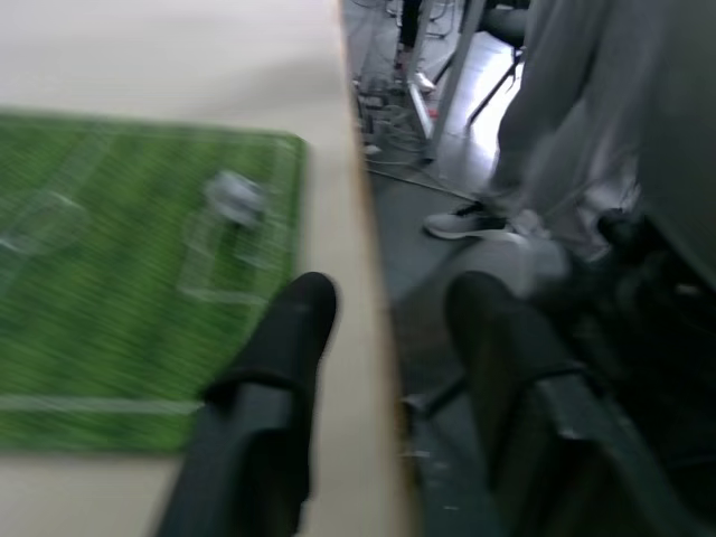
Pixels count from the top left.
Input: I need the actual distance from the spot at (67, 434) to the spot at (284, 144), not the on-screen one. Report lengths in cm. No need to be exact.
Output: Around 18 cm.
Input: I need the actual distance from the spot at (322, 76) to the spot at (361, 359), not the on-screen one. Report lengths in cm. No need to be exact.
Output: Around 25 cm.
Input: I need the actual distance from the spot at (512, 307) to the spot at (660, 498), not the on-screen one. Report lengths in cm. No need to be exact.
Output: Around 4 cm.
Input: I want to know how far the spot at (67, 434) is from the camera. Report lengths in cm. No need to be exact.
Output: Roughly 13 cm from the viewpoint.
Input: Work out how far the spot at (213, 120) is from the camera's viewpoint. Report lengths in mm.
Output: The spot at (213, 120) sits about 275 mm away.
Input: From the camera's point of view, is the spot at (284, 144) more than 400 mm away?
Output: Nope
